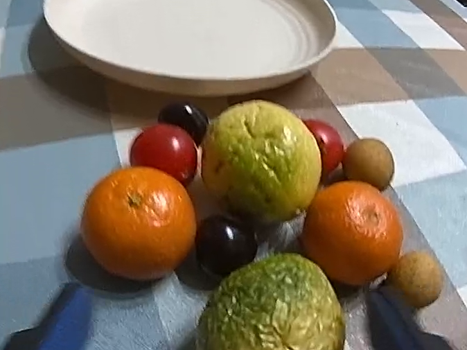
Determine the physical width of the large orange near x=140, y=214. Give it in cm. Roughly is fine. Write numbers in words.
Four centimetres
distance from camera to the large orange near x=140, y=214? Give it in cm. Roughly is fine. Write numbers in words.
Fourteen centimetres
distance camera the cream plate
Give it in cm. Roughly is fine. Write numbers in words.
Twenty-nine centimetres
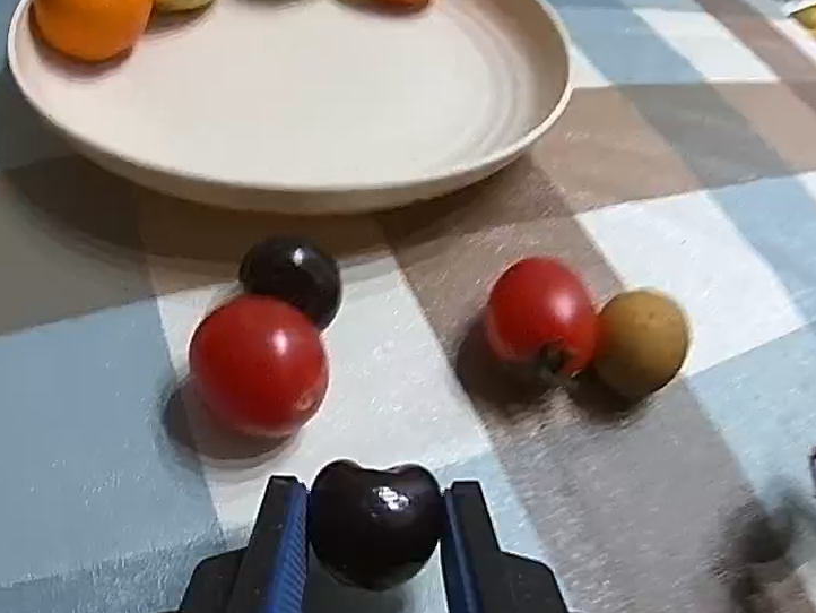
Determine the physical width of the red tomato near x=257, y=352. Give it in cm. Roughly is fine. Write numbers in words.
Three centimetres
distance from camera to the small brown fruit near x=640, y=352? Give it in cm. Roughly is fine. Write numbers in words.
Sixteen centimetres
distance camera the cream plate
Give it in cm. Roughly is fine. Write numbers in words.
Twenty-two centimetres
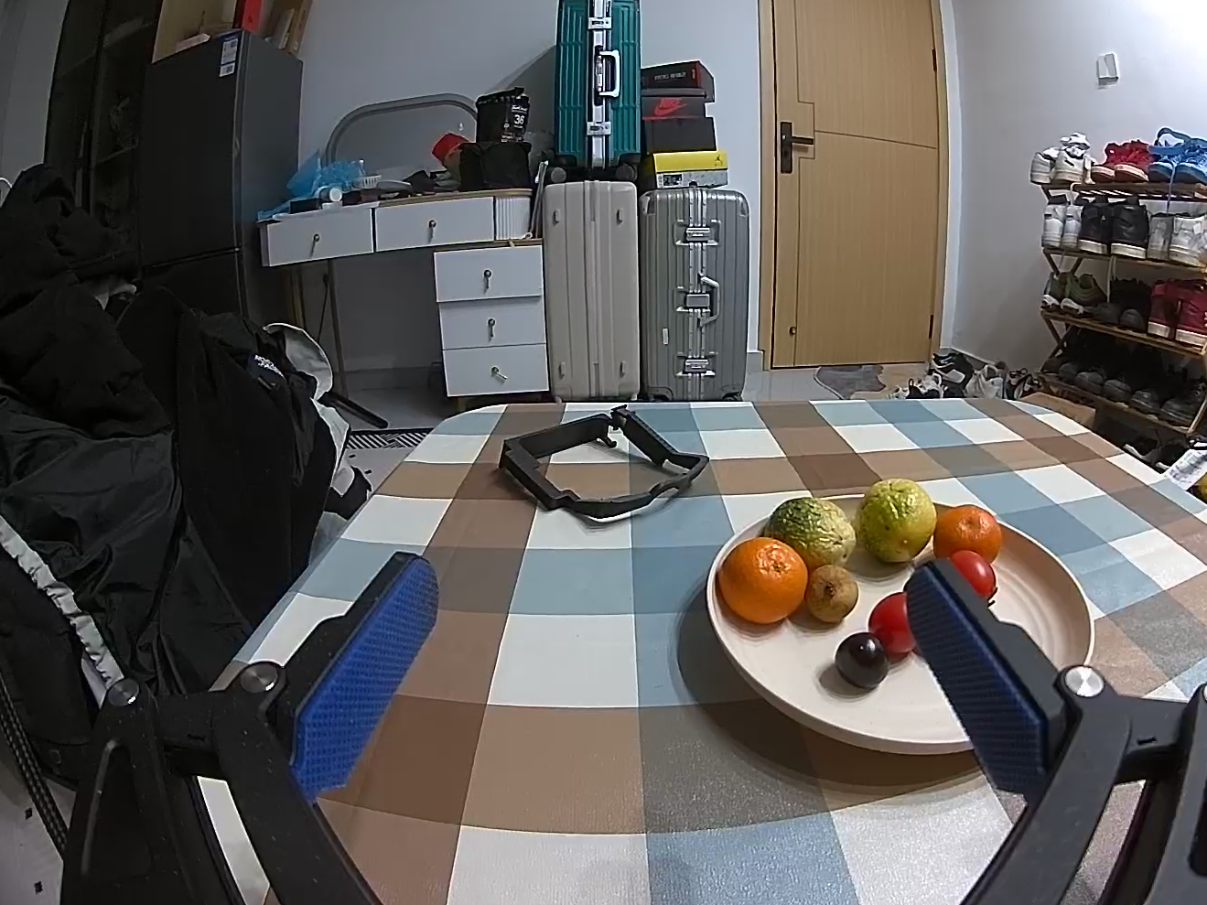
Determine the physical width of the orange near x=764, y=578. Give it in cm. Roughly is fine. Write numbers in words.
Four centimetres
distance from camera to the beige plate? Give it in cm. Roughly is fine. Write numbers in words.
Twenty-three centimetres
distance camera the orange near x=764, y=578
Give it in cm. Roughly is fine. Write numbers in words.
Twenty-four centimetres
